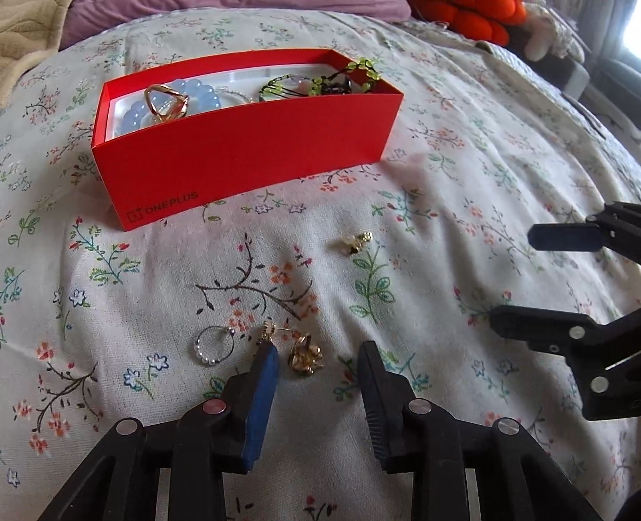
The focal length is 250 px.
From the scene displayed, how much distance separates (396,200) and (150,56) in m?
0.314

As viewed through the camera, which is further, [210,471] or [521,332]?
[521,332]

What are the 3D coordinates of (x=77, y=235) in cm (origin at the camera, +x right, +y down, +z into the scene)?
(-13.2, -1.9, 11.8)

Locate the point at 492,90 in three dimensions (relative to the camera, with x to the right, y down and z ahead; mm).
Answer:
(283, -296, 359)

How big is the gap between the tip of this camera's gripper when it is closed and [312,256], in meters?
0.043

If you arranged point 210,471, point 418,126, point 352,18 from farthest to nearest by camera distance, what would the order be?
point 352,18
point 418,126
point 210,471

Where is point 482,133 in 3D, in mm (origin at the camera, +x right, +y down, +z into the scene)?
(174, -147, 261)

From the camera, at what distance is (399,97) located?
0.160 meters

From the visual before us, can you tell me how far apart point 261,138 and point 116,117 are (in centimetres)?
9.7

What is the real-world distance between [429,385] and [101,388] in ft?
0.461

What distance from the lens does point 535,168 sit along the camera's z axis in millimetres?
245

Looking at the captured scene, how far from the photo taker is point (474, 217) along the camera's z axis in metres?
0.177

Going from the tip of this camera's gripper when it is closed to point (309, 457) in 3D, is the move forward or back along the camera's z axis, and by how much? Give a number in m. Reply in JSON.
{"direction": "back", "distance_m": 0.035}

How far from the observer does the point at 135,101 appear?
143 millimetres

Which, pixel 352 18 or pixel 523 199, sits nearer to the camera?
pixel 523 199

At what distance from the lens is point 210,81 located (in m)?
0.166

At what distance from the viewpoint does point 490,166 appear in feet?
0.733

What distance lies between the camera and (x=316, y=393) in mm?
110

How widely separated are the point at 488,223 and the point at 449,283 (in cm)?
6.6

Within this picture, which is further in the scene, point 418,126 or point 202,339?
point 418,126

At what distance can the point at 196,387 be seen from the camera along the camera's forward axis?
0.104 m

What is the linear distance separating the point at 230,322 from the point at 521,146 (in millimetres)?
362

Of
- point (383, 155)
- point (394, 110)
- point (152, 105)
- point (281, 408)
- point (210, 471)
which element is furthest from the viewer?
point (383, 155)

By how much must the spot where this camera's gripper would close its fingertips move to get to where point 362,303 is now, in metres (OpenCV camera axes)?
(0.020, -0.019, 0.005)

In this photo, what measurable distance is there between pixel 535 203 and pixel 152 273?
0.980 ft

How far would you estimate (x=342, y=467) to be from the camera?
9.3cm

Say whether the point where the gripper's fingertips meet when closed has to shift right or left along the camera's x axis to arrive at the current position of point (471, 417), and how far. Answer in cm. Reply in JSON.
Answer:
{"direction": "right", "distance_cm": 6.9}
